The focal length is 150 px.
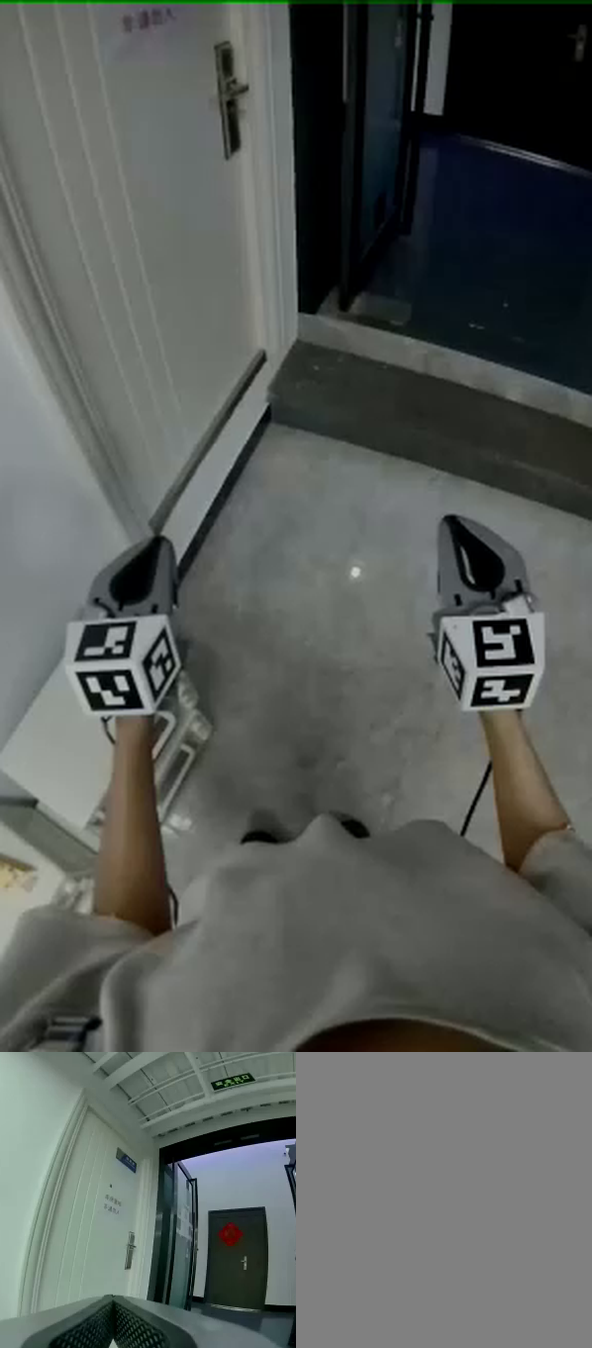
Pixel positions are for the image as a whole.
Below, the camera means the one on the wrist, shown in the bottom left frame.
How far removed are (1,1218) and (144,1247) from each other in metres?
1.146

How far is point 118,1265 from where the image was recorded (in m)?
1.113

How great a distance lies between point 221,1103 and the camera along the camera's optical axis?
1.470 m

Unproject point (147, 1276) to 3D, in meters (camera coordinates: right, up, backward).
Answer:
(0.013, -0.746, -1.366)

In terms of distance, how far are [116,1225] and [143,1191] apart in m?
0.532

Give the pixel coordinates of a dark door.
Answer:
(237, 1258)

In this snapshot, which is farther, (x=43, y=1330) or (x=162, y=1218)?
(x=162, y=1218)

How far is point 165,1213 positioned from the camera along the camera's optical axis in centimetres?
173.1

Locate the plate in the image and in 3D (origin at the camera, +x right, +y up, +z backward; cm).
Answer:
(132,1250), at (-13.2, -44.9, -128.1)

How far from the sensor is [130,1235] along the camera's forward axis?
1.308 m

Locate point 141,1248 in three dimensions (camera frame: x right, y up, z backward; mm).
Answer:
(-45, -445, -1337)

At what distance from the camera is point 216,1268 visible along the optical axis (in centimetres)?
326.9

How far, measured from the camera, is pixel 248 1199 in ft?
11.697

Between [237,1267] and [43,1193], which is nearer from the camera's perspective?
[43,1193]

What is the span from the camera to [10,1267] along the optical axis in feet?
1.439

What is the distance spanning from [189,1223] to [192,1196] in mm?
479

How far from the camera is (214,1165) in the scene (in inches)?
174.01

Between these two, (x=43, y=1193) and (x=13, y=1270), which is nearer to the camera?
(x=13, y=1270)

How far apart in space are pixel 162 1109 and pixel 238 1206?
3034 millimetres
